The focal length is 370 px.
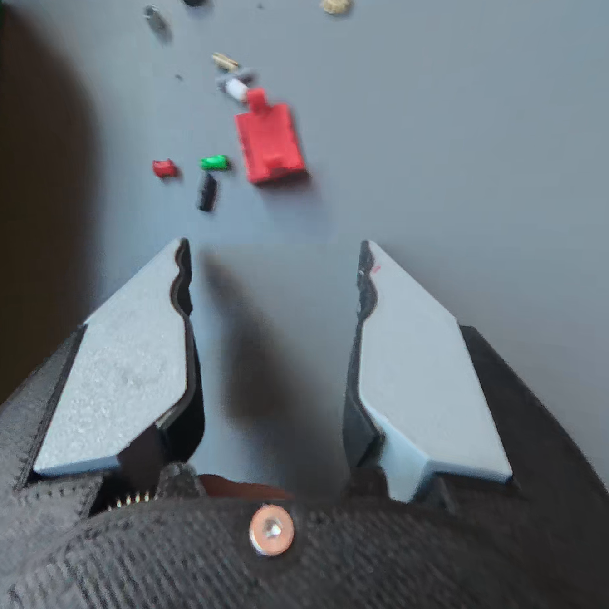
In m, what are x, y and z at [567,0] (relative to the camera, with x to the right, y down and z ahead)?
(0.117, -0.137, 0.163)

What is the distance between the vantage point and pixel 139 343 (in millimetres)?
83

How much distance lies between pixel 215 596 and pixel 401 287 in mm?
82

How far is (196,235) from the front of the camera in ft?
0.51

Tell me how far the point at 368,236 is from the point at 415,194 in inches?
1.08

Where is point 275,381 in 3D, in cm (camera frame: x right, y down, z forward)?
(-1.3, 3.0, 15.0)

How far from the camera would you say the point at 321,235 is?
156 millimetres

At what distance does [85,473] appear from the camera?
0.198ft

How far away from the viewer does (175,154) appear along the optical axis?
16.0 cm

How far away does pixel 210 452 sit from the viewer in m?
0.15

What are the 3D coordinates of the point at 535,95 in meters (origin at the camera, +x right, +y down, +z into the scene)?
(0.099, -0.092, 0.160)

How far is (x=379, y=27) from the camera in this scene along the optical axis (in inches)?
6.46

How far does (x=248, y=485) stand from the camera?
0.14 m

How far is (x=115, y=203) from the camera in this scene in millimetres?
159
